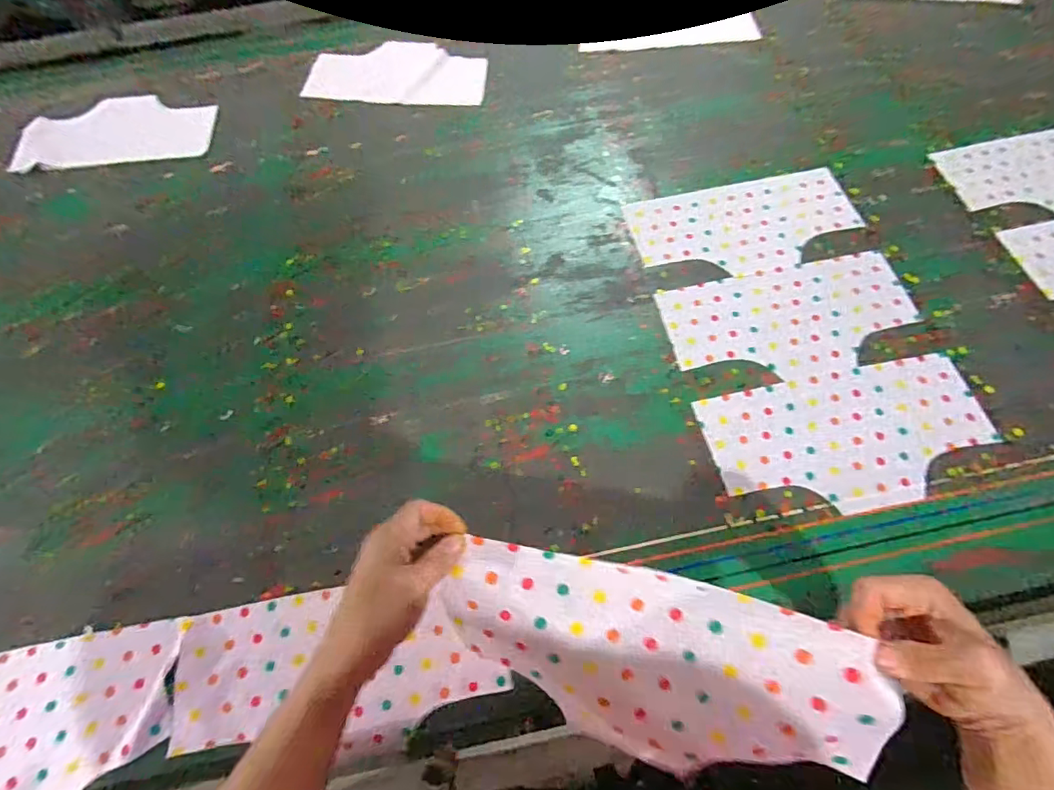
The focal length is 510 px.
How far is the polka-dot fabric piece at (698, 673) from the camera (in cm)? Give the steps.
Edges: (436, 588), (897, 730)
True size ~ 37.3 cm
Size in pixels = sqrt((897 - 436)**2 + (730 - 588)**2) = 482 px
Distance from the camera = focal length * true size / size in pixels = 510 * 37.3 / 482 = 39.5 cm
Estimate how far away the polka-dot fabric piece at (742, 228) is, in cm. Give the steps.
Edges: (637, 249), (855, 209)
True size ~ 32.3 cm
Size in pixels = sqrt((855 - 637)**2 + (249 - 209)**2) = 222 px
Distance from the camera = focal length * true size / size in pixels = 510 * 32.3 / 222 = 74.2 cm
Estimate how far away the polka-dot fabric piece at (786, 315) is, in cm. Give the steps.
Edges: (671, 345), (911, 299)
True size ~ 32.1 cm
Size in pixels = sqrt((911 - 671)**2 + (345 - 299)**2) = 244 px
Distance from the camera = focal length * true size / size in pixels = 510 * 32.1 / 244 = 67.1 cm
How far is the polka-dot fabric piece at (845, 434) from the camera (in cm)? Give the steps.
Edges: (718, 472), (987, 416)
True size ~ 32.2 cm
Size in pixels = sqrt((987 - 718)**2 + (472 - 416)**2) = 275 px
Distance from the camera = focal length * true size / size in pixels = 510 * 32.2 / 275 = 59.7 cm
